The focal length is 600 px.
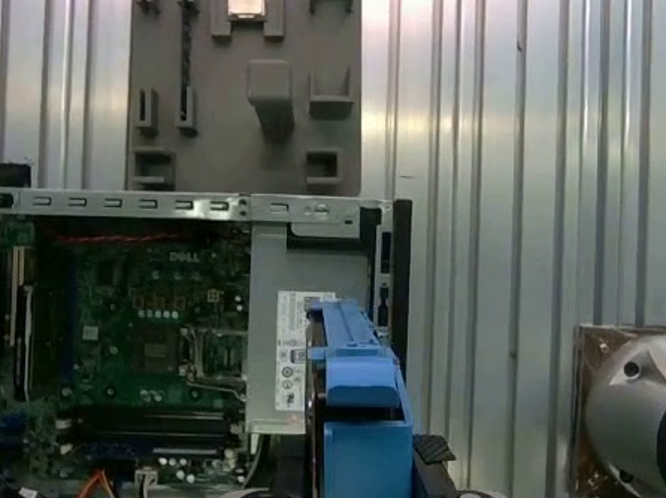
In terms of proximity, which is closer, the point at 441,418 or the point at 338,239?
the point at 338,239

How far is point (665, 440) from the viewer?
1.504ft

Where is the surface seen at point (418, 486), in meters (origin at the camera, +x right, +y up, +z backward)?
(0.019, -0.053, -0.134)

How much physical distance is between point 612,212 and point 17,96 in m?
0.564

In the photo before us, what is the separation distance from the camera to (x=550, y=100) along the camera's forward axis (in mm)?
555

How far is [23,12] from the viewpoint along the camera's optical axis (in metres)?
0.530

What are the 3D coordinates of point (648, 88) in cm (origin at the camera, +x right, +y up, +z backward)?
(30.0, 15.2, -56.1)

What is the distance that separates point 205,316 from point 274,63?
0.234m

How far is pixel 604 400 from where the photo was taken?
1.737 feet

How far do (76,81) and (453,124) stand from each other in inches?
13.77

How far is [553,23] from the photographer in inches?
21.82

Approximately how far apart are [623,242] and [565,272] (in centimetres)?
6.3

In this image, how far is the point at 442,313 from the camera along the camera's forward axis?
553mm

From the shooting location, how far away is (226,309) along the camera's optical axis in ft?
1.711

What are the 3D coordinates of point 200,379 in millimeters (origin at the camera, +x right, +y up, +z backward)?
(-116, -115, -522)

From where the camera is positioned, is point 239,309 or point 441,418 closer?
point 239,309

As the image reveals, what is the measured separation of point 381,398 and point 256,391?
10.26 inches

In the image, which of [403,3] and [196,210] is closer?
[196,210]

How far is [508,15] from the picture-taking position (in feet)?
1.812

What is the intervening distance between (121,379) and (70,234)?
0.134m

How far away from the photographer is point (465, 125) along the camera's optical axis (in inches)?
21.71
